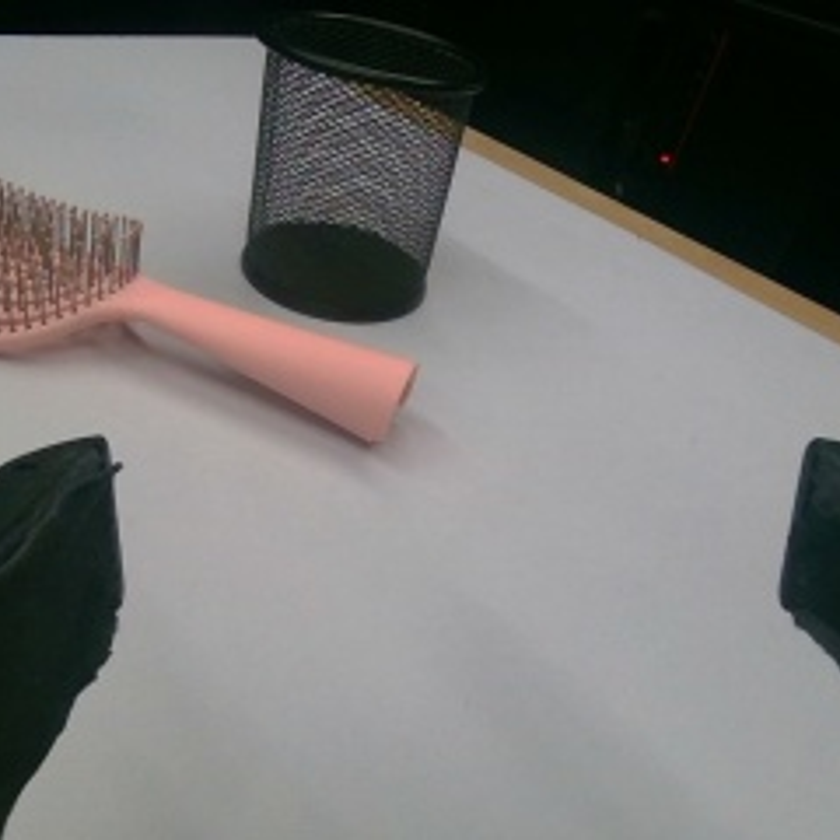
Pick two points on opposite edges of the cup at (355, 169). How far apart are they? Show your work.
Real size ≈ 7.5 cm
Endpoints: (258, 151), (447, 188)
Size in the image = √((447 − 258)² + (188 − 151)²) = 193 px
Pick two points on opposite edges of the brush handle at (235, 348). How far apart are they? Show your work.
Real size ≈ 10.0 cm
Endpoints: (122, 311), (401, 404)
Size in the image = √((401 − 122)² + (404 − 311)²) = 294 px
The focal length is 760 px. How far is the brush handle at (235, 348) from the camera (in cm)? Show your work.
Distance from the camera = focal length × real size / size in the image = 760 × 10.0 / 294 = 25.9 cm
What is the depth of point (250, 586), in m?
0.201
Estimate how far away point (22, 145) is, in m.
0.388
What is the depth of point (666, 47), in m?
1.705
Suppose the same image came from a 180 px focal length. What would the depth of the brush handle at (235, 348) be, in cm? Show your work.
Distance from the camera = focal length × real size / size in the image = 180 × 10.0 / 294 = 6.1 cm
